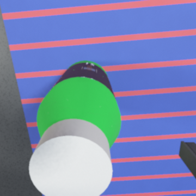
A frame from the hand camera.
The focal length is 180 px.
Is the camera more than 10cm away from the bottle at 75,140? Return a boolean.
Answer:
false
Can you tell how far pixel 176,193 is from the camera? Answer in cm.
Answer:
Somewhere near 23.4cm.
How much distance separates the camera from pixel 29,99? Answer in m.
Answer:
About 0.189m from the camera.
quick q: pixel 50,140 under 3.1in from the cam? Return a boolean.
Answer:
true
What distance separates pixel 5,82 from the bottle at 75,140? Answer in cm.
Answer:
Estimated: 15.5cm.
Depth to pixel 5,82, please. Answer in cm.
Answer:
Roughly 18.5cm from the viewpoint.
